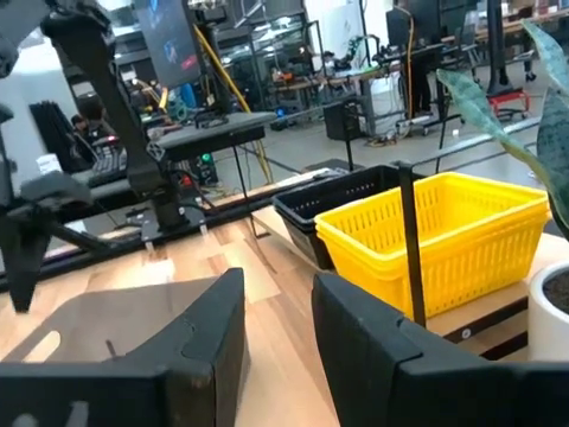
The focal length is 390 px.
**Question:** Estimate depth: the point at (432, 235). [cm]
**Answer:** 41.3 cm.

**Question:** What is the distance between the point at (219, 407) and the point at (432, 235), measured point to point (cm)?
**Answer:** 38.8 cm.

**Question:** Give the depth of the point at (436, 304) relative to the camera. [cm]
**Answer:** 30.2 cm.

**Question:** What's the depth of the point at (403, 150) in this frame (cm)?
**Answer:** 336.5 cm.

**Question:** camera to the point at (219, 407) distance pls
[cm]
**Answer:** 6.0 cm.

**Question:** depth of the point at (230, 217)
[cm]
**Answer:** 74.8 cm.

